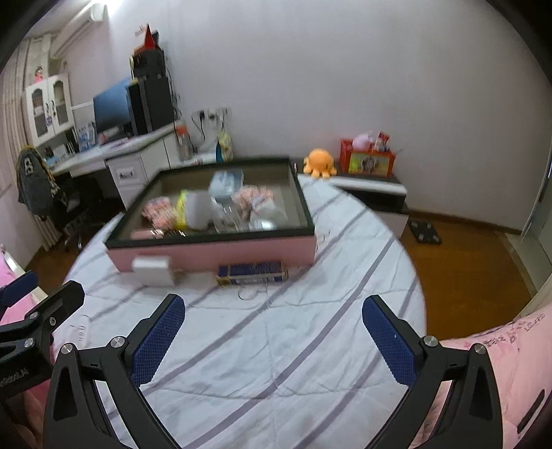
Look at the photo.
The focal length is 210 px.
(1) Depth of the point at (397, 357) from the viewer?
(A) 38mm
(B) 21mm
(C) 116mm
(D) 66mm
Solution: (D) 66mm
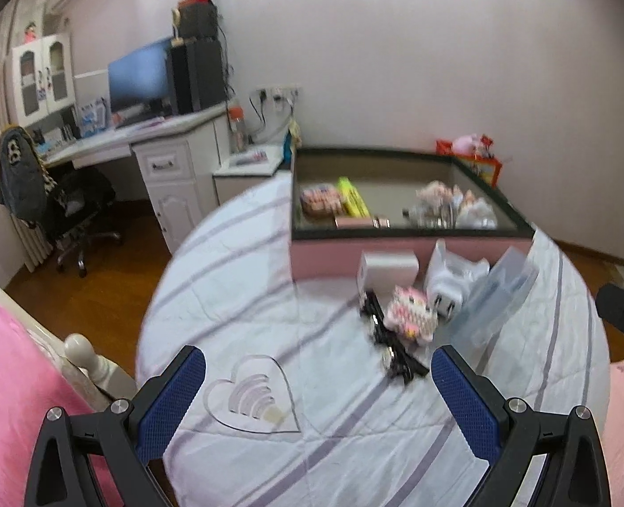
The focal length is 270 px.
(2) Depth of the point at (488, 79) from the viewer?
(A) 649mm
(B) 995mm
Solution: (B) 995mm
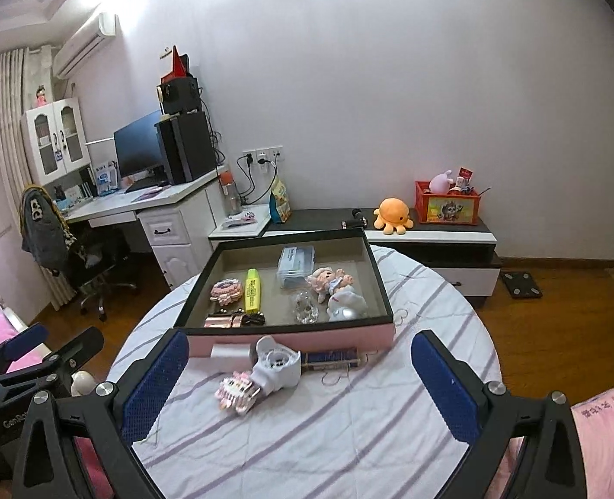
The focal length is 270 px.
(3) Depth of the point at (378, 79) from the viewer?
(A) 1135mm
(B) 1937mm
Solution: (A) 1135mm
